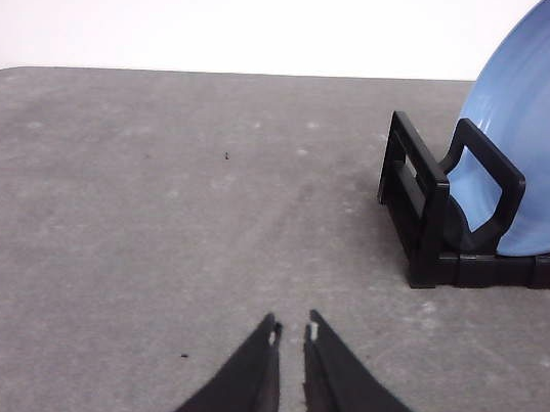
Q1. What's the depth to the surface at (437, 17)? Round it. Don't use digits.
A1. Sixty-seven centimetres.

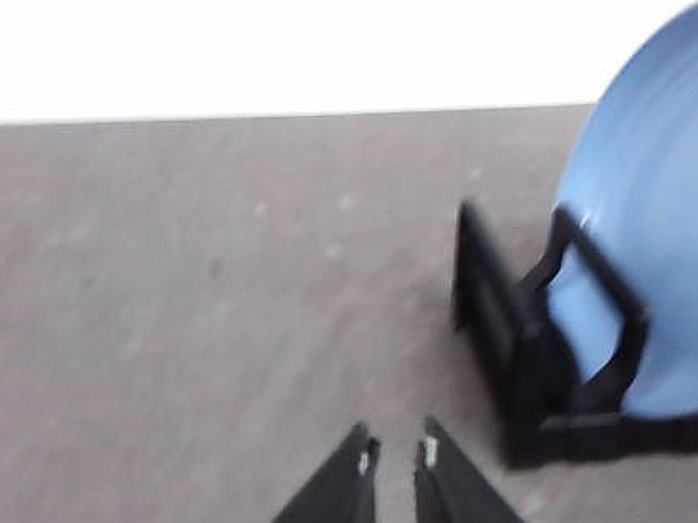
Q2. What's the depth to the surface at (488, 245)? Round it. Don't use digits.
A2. Thirty-six centimetres.

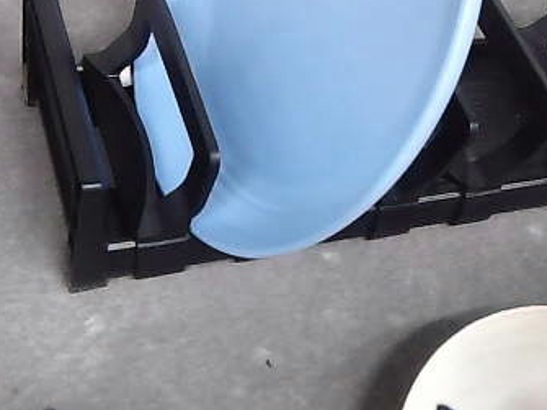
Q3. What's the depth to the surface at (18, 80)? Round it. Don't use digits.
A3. Thirty-nine centimetres.

